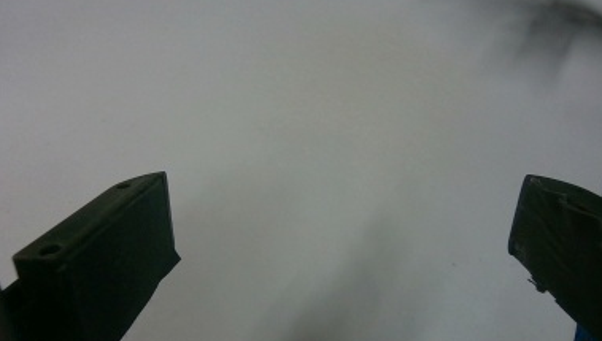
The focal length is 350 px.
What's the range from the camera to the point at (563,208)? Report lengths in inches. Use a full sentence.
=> The z-distance from the camera to the point at (563,208) is 2.8 in.
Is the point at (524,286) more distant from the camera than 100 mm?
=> yes
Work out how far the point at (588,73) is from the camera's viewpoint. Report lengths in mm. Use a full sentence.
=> The z-distance from the camera to the point at (588,73) is 293 mm.
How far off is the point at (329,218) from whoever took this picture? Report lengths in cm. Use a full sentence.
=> In camera coordinates, the point at (329,218) has a depth of 18.1 cm.
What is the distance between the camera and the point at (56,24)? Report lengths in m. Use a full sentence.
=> Along the camera's viewing axis, the point at (56,24) is 0.235 m out.
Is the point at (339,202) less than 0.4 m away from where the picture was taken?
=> yes
